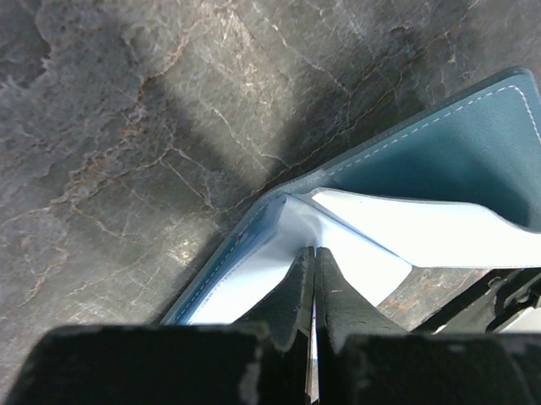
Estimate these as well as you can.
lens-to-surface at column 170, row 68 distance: 9.5 centimeters
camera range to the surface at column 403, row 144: 10.4 centimeters
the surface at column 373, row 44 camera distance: 11.3 centimeters
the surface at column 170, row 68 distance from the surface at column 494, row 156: 9.1 centimeters
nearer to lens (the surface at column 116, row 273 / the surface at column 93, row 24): the surface at column 93, row 24
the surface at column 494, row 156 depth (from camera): 10.5 centimeters
